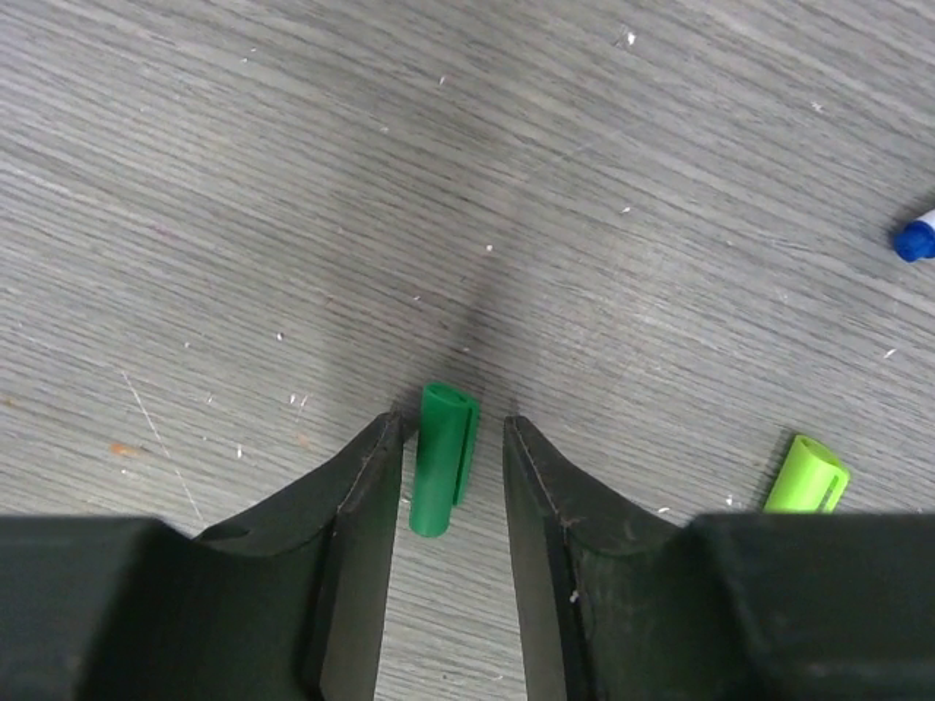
**Reading the image line by line, starting at the top like a page of text, which of the blue pen cap at <913, 244> or the green pen cap at <449, 419> comes earlier?**
the blue pen cap

**If the picture were gradually cropped from its left side, which of the blue pen cap at <913, 244> or the green pen cap at <449, 419> would survive longer?**
the blue pen cap

**Camera's view: is leftward or rightward the way to push the green pen cap at <449, 419> so it ends up touching the blue pen cap at <913, 244>?**
rightward

